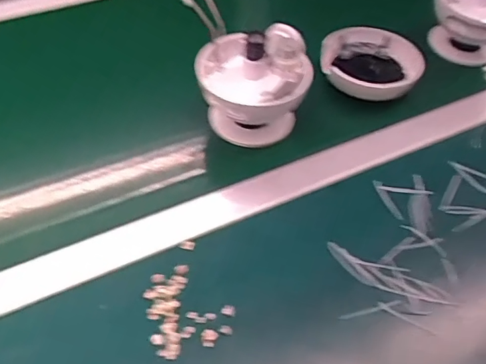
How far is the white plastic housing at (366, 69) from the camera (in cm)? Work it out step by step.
Endpoints: (319, 63), (425, 63)
True size ≈ 13.4 cm
Size in pixels = 425 − 319 = 106 px
Focal length ≈ 510 px
Depth = focal length × true size ÷ size in pixels = 510 × 13.4 ÷ 106 = 64.5 cm
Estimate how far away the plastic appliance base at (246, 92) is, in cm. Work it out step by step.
Endpoints: (272, 24), (271, 144)
True size ≈ 13.3 cm
Size in pixels = √((272 − 271)² + (144 − 24)²) = 120 px
Depth = focal length × true size ÷ size in pixels = 510 × 13.3 ÷ 120 = 56.5 cm
